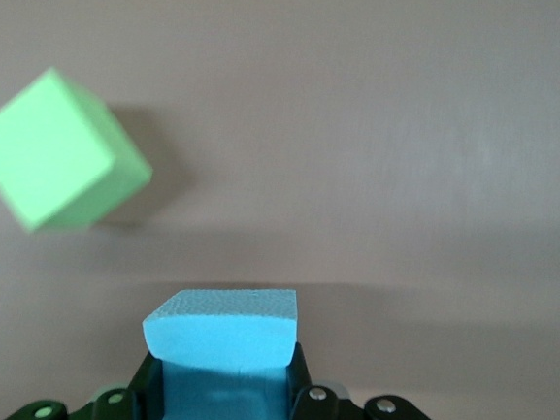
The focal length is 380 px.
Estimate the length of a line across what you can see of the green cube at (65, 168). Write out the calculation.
Physical size ≈ 8.5 cm
Edges: (14, 97), (101, 217)
Apparent size = sqrt((101 - 14)^2 + (217 - 97)^2) = 148 px
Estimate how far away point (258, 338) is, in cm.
13.0
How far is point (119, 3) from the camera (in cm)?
24.2
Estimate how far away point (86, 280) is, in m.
0.26
